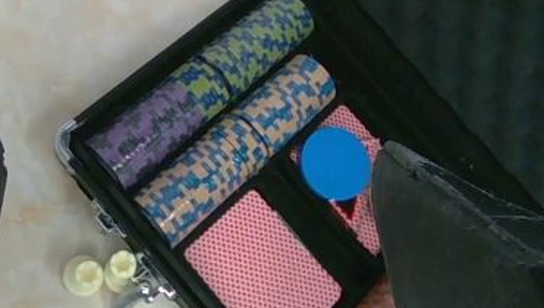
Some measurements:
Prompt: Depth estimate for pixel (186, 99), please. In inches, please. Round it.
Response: 15

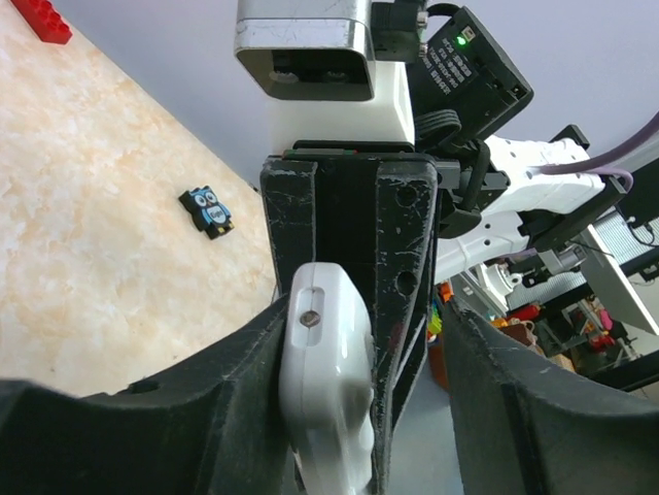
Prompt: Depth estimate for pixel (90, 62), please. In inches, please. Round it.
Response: 24

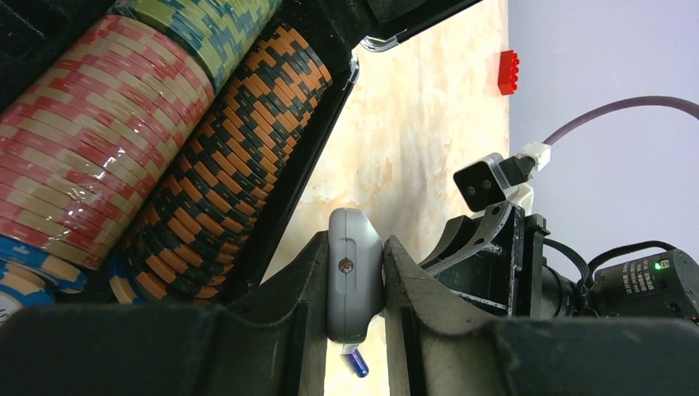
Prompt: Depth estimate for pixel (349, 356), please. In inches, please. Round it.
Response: 10

